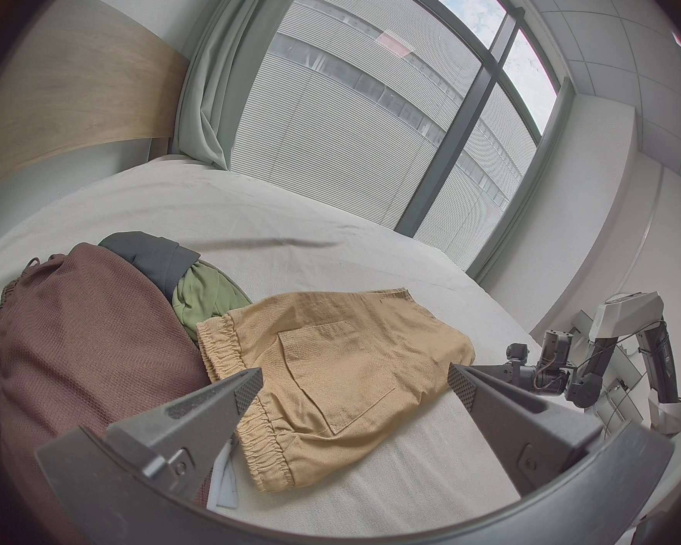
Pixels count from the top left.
### Of the two, point (319, 417) and point (502, 280), which is closest to the camera?
point (319, 417)

### checking depth order, point (461, 224) or point (488, 381) nearer the camera?
point (488, 381)

### Tell me the distance between point (440, 239) and point (502, 280). In m, please.
0.833 m

